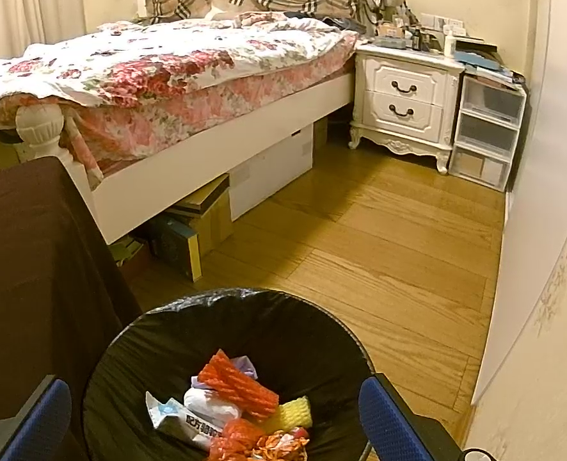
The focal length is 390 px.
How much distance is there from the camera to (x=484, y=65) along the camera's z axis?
159.8 centimetres

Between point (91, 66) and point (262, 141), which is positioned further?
point (262, 141)

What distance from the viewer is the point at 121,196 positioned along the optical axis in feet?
2.806

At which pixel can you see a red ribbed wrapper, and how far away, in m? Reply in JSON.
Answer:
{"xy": [237, 382], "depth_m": 0.373}

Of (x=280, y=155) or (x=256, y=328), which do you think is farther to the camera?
(x=280, y=155)

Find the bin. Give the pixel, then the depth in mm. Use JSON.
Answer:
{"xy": [343, 335], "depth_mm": 376}

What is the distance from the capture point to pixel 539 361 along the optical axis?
0.440 m

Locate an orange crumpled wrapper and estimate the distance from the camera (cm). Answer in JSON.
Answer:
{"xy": [278, 452], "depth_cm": 31.0}

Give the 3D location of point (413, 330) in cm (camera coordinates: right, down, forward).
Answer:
(35.5, 25.7, 99.7)

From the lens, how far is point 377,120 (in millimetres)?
1885

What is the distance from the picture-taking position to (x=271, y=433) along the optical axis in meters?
0.376

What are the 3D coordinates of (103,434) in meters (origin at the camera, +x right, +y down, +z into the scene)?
(-0.147, 0.170, 0.273)

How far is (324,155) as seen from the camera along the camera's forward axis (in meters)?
1.941

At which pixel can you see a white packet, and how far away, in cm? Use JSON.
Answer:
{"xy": [181, 419], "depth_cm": 33.3}

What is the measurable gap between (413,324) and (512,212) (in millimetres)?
709

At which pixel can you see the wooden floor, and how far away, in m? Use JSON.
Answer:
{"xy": [375, 258], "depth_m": 1.259}

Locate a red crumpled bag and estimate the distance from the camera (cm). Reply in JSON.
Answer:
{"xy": [230, 448], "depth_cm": 32.0}

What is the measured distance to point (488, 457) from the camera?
0.068 m

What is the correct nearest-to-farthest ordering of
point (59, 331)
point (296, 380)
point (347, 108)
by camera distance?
point (59, 331) < point (296, 380) < point (347, 108)

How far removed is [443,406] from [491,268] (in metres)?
0.629

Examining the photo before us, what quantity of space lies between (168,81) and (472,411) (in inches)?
39.48

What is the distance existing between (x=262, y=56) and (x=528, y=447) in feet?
3.878

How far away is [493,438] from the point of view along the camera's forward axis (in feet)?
1.590
